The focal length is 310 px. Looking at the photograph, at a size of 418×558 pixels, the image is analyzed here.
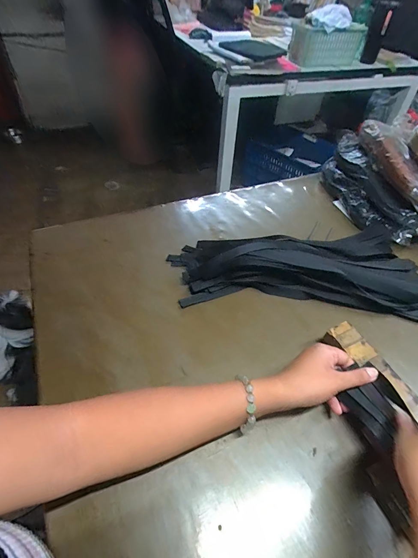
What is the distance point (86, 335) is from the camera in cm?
46.0

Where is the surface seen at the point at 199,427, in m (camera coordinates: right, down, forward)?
(-0.009, 0.144, 0.299)

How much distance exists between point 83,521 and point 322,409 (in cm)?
28.9

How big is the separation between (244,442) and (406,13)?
1853mm

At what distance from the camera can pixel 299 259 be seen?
1.568ft

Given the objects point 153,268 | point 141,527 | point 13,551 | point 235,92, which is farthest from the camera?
point 235,92

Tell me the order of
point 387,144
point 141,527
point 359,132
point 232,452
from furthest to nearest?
point 359,132 → point 387,144 → point 232,452 → point 141,527

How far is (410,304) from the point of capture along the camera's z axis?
1.589 ft

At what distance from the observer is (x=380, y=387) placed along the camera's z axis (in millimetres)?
363

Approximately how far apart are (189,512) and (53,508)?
0.445 ft

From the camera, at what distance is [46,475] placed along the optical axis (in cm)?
23.4

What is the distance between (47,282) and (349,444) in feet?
1.673

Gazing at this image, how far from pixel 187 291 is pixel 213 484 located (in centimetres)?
26.3

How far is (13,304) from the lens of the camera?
105.2 cm

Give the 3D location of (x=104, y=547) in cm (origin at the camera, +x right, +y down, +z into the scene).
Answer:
(-10.0, 25.5, 29.3)

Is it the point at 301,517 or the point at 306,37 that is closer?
the point at 301,517

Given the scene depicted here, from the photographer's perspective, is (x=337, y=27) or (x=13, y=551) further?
(x=337, y=27)

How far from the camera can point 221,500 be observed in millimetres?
319

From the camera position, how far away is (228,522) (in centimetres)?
30.9

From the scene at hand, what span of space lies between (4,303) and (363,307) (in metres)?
1.086

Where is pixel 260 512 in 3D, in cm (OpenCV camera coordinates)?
(5.2, 23.9, 31.6)

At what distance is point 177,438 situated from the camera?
0.954 ft

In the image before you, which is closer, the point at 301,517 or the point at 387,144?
the point at 301,517
